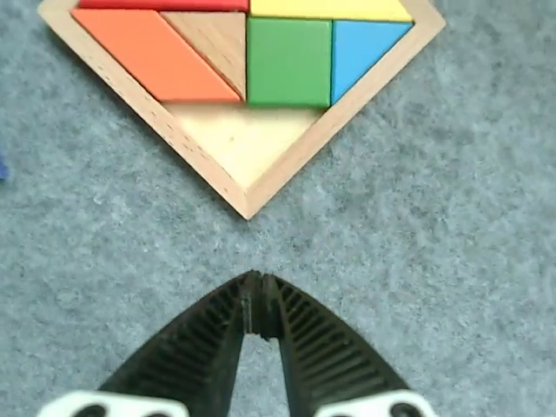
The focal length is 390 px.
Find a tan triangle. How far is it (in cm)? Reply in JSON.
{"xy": [215, 34], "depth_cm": 16.0}
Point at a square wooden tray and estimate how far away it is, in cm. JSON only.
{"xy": [246, 151], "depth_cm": 17.6}
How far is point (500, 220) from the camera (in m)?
0.189
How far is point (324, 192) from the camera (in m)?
0.183
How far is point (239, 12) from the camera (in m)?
0.160
